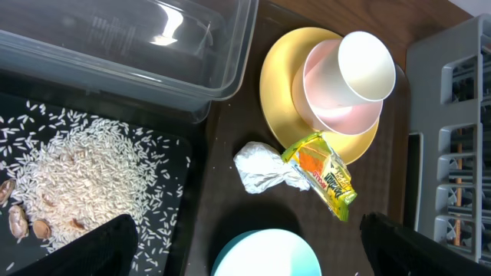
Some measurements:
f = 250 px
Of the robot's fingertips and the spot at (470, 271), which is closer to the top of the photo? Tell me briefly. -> The robot's fingertips are closer to the top edge than the spot at (470, 271).
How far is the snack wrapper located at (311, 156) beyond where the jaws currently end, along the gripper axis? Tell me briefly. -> Looks like 0.169 m.
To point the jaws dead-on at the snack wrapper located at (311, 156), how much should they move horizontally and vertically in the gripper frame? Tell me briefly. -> Go 0.071 m to the right and 0.066 m down.
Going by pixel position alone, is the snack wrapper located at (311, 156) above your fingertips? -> Yes.
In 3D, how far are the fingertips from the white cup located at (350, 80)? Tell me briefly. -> That's about 0.221 m.
